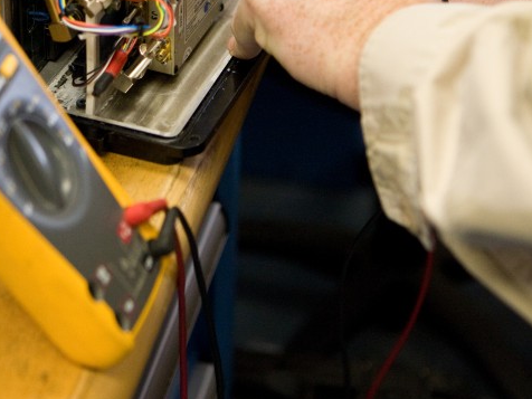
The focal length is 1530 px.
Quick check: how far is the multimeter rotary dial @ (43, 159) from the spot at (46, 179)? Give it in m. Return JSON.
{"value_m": 0.009}
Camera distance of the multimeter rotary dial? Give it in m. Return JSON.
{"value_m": 0.669}
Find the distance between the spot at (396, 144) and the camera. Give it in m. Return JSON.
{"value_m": 0.671}
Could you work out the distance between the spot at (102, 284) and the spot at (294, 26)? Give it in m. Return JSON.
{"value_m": 0.161}
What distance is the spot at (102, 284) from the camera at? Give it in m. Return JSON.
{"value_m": 0.662}
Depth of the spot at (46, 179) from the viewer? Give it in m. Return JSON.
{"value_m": 0.667}
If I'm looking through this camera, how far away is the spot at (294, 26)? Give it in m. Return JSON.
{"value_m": 0.737}
